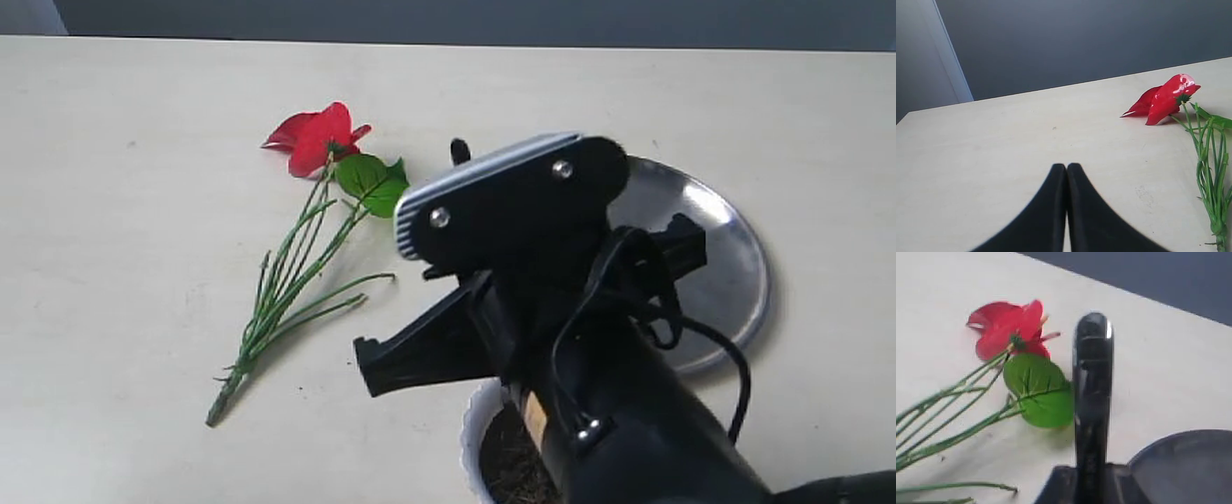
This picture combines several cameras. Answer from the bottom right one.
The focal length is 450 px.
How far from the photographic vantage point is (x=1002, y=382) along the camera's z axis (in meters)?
0.449

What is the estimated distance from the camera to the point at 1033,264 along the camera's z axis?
0.653 meters

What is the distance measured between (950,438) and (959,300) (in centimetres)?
23.7

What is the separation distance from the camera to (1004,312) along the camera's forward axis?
1.462 feet

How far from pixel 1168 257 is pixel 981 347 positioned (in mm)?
511

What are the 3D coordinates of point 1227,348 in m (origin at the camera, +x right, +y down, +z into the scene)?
(0.207, -0.038, 0.558)

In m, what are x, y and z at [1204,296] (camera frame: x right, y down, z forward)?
(0.271, -0.158, 0.855)

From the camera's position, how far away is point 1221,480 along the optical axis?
38.3cm

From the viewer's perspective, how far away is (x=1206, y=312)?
0.874 meters

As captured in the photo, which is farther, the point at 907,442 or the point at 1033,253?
the point at 1033,253

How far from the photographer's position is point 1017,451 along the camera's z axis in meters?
0.384

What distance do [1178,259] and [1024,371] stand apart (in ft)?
1.790

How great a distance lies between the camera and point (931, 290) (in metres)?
0.560

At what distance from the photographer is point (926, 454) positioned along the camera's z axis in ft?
1.155

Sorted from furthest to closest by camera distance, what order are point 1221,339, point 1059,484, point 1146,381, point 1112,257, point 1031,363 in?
point 1112,257 > point 1221,339 > point 1146,381 > point 1031,363 > point 1059,484

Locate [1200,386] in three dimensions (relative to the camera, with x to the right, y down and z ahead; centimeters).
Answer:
(15.1, 1.0, 49.0)

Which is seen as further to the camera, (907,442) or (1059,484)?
(907,442)

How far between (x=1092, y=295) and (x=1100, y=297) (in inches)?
0.41

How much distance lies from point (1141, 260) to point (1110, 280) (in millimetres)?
83

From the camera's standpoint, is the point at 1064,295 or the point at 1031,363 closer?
the point at 1031,363

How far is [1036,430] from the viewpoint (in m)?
0.405

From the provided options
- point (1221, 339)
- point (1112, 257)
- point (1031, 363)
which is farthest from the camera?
point (1112, 257)

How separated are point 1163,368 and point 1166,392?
4.2 centimetres
